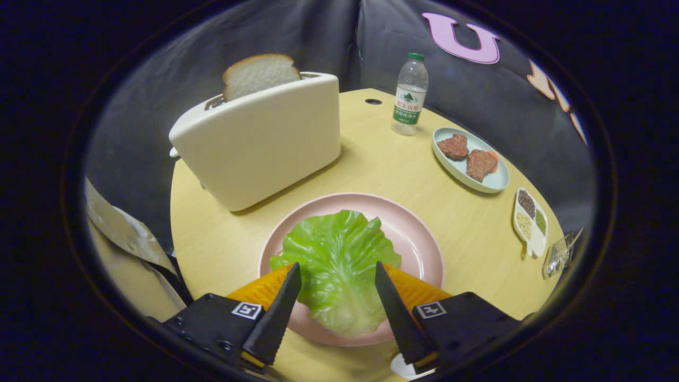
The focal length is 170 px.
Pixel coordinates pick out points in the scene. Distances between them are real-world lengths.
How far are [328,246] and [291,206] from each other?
0.125m

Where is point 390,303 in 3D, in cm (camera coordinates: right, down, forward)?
(2.9, 7.7, 8.8)

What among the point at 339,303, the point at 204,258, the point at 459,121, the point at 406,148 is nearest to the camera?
the point at 339,303

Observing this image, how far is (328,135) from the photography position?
0.232 metres

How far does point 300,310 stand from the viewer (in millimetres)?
150

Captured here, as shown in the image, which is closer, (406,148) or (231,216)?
(231,216)

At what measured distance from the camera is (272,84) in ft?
0.501

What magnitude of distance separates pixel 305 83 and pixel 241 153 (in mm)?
114

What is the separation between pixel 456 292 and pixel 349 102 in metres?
0.596

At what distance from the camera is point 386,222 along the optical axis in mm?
214

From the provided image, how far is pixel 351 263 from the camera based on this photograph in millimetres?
137

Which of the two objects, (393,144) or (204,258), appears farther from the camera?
(393,144)

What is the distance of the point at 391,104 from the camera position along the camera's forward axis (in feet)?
1.560

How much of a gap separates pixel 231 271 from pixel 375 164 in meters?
0.305

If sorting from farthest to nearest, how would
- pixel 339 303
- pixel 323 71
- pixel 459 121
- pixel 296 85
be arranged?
pixel 323 71, pixel 459 121, pixel 296 85, pixel 339 303

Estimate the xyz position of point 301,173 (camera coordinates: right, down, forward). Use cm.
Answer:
(-6.6, -4.2, 25.5)

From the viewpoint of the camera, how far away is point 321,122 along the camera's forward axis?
205 mm

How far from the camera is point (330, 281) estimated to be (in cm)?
12.9

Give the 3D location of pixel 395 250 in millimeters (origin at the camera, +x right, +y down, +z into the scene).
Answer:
(61, 73, 195)

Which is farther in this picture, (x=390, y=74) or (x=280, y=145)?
(x=390, y=74)

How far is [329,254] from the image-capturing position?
0.469 ft

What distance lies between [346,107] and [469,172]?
381 mm

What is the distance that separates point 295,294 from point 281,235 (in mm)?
95
